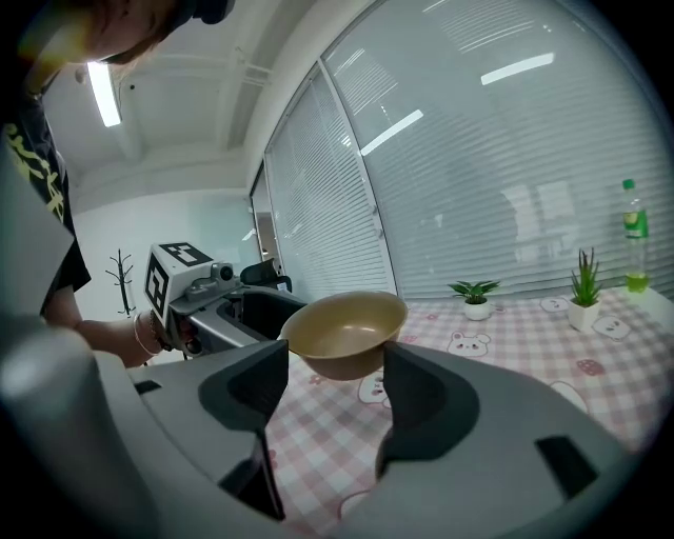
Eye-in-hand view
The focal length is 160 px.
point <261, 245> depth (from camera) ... 217.8 cm
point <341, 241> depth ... 80.1 cm
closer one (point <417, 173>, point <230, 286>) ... Point <230, 286>
